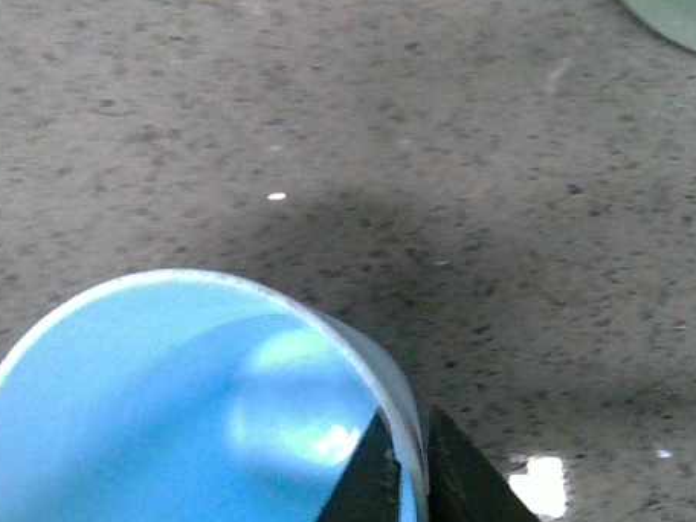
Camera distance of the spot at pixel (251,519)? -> 14.6 centimeters
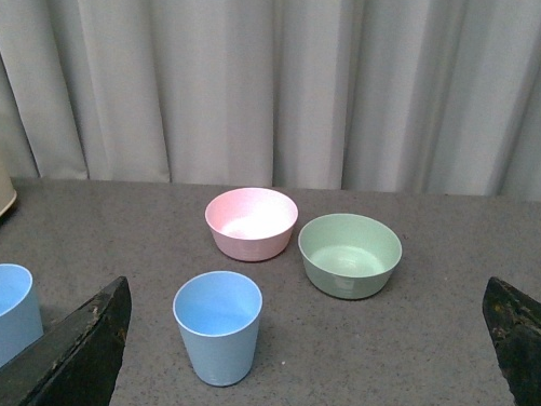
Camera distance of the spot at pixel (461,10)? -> 58.0 centimeters
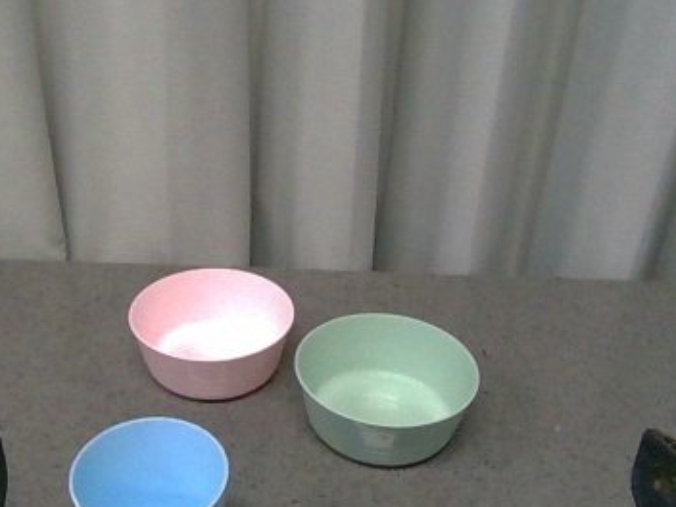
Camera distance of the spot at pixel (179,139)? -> 61.7 centimeters
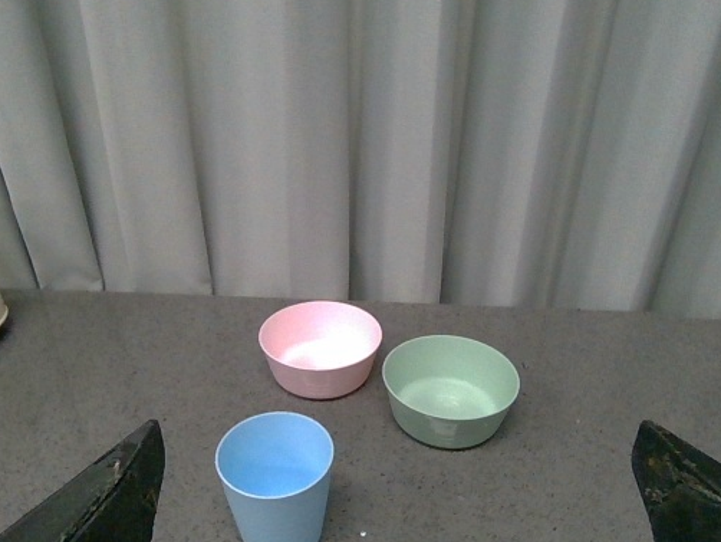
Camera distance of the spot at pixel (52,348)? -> 60.1 centimeters
